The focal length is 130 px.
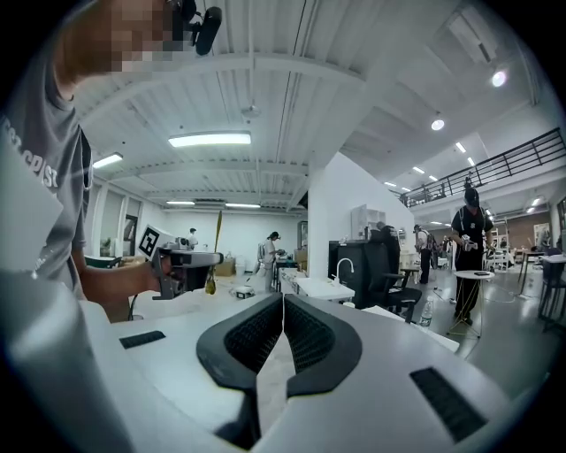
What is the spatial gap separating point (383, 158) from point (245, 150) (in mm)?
7571

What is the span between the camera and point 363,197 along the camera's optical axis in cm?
313.5

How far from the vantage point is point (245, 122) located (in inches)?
58.36

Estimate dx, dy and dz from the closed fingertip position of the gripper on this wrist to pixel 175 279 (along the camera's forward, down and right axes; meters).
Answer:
(0.125, 0.060, -0.228)

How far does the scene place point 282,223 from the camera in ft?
16.62

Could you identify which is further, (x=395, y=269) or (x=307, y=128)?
(x=395, y=269)

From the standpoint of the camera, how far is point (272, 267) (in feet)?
10.46

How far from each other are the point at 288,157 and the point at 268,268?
2509 mm

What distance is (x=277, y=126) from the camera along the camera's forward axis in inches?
62.71

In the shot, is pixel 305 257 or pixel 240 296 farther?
pixel 305 257

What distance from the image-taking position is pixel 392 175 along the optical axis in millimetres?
5951

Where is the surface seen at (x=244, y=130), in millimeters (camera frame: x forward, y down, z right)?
(1366, -1163, -474)

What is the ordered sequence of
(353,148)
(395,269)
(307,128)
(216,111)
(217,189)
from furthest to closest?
(353,148) > (217,189) > (395,269) > (307,128) > (216,111)

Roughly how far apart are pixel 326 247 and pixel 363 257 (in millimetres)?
589

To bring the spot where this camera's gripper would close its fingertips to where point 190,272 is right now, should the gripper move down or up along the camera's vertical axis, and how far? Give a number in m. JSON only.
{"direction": "down", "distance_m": 0.052}

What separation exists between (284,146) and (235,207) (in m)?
3.31

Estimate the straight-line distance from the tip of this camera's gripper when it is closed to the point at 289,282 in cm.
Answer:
216.4

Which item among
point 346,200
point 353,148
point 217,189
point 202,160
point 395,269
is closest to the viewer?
point 395,269

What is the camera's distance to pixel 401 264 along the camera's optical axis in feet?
9.07

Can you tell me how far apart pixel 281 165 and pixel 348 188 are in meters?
1.76

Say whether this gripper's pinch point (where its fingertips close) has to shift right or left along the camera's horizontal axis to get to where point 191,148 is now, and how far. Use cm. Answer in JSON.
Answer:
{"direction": "left", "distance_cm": 162.6}

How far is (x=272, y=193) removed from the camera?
405.0 centimetres

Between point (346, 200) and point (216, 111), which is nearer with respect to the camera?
point (216, 111)

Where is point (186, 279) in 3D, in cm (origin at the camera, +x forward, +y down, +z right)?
(25.6, 12.0, -22.6)

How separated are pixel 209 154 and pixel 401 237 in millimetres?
5271

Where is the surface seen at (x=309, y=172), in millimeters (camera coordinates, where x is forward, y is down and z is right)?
(2332, -997, 478)

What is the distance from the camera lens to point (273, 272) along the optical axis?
3.21 meters
